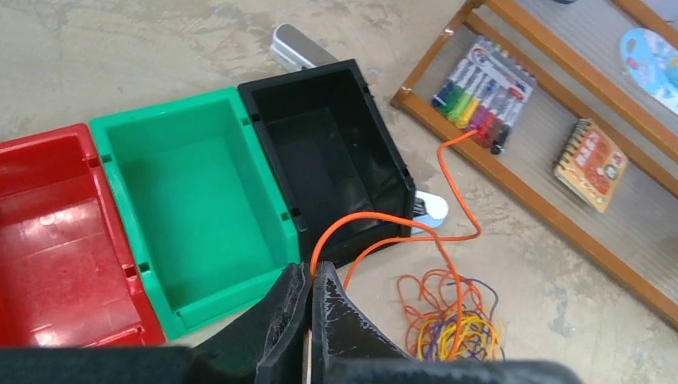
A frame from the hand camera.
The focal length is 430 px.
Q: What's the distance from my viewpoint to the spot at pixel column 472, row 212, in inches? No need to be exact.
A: 20 inches
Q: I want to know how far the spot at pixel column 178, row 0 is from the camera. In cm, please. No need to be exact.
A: 47 centimetres
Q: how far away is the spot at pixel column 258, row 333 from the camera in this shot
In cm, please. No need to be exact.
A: 8 centimetres
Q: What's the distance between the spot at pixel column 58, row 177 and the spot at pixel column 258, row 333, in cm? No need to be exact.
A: 37 centimetres
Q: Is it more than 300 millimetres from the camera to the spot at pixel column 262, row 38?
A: yes
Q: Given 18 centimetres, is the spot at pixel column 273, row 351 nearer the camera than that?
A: yes
